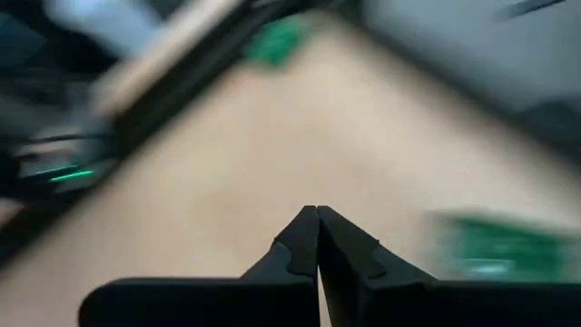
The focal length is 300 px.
The distance from the camera to point (561,252) is 141 mm.
The depth of point (407,254) is 184 mm.
Behind point (345,294), at a greater camera distance, sits point (300,82), by 210 mm.
Looking through the camera, point (122,190) is about 344 mm away.
In this image, the depth of point (457,87) is roughly 201 mm.
Point (135,166) is at a depth of 349 mm.
The distance of point (122,190) from point (135,166) is about 31 mm.
